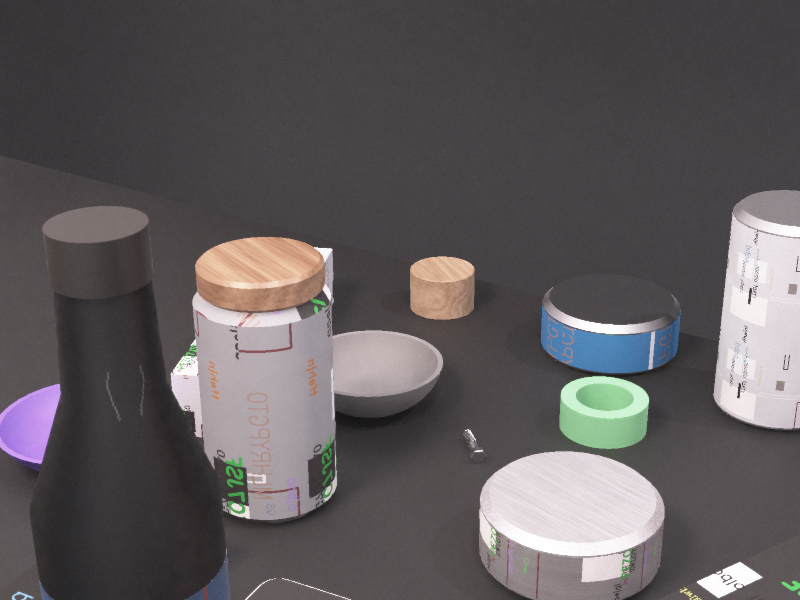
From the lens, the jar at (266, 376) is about 59.6cm away.
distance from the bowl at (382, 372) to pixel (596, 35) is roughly 48.1cm
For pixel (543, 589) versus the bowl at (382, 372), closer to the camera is pixel (543, 589).
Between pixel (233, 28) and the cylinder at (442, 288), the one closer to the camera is the cylinder at (442, 288).
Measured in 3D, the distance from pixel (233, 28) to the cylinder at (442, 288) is 62.7cm.
